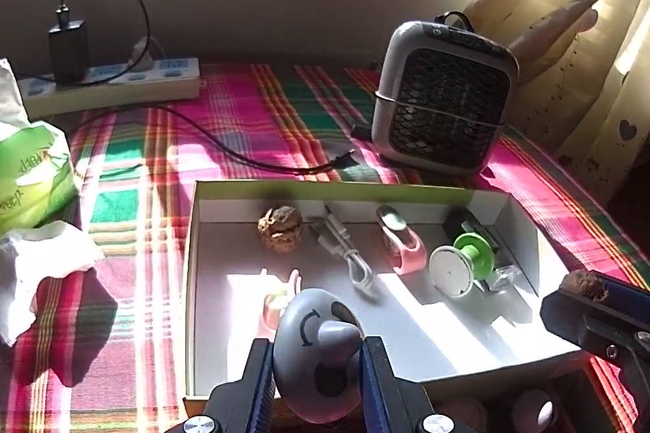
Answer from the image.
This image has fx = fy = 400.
Since the grey panda-face toy won't move, the white box near (522, 222) must go to the left in the image to meet it.
In terms of distance from the viewer, the grey panda-face toy is, compared with the white box near (522, 222), closer.
Looking at the image, the white box near (522, 222) is positioned relative to the grey panda-face toy in this vertical direction: up.
